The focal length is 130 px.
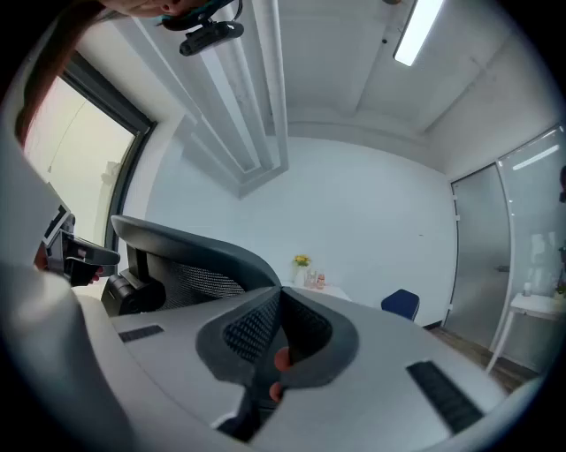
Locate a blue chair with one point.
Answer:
(402, 302)

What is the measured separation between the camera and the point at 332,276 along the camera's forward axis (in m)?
1.262

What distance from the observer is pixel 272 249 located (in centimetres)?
136.9

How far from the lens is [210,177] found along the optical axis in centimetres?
92.9

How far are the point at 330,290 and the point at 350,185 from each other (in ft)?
3.768

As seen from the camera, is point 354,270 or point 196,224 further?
point 354,270

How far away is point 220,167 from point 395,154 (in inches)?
87.77

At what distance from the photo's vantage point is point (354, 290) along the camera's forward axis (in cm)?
121.6

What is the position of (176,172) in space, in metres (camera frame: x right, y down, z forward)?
(-0.642, -0.318, 0.621)

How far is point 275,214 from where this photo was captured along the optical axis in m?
1.419

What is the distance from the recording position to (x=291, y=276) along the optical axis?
130.7cm

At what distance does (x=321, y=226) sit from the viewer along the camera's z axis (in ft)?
4.453

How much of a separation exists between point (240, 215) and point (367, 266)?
58.03 inches

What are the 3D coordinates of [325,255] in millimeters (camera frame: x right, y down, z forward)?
(407, 296, 1304)

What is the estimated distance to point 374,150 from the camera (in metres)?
1.468

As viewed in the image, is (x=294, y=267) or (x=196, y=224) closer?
(x=196, y=224)

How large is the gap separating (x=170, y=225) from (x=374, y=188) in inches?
75.51

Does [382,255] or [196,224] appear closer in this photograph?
[196,224]
